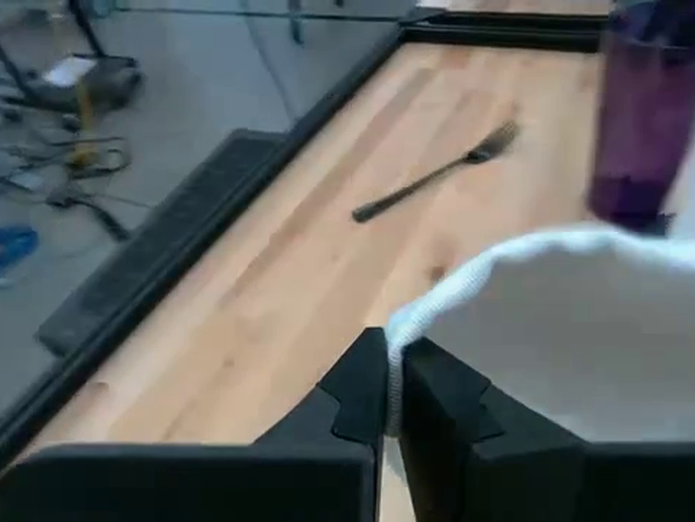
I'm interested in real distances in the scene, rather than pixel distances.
- spatial distance point x=107, y=231 to point x=255, y=31: 1.86 metres
- point x=107, y=231 observed depth: 1.85 metres
- point x=634, y=206 depth estimate: 0.39 metres
- 3D distance between point x=271, y=369 and point x=28, y=345: 1.52 metres
- real distance point x=296, y=100 to point x=634, y=206: 2.17 metres
